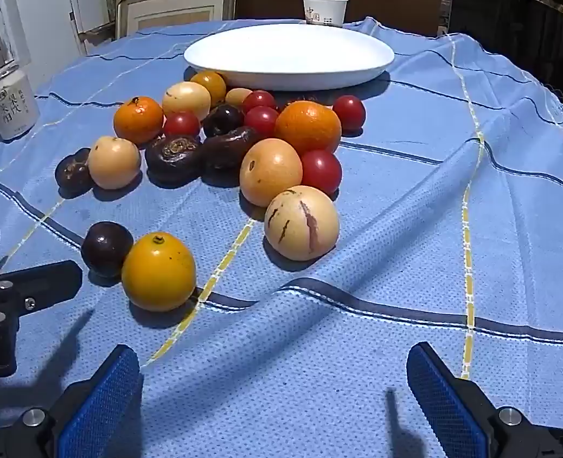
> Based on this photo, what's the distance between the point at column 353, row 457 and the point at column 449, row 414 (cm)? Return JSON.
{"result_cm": 5.8}
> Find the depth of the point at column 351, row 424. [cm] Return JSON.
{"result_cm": 11.8}
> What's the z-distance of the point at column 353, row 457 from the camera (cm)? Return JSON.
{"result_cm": 10.8}
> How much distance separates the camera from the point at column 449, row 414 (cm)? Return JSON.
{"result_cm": 7.0}
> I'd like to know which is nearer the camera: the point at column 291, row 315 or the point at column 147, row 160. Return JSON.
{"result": "point at column 291, row 315"}
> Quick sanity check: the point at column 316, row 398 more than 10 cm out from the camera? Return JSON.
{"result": true}
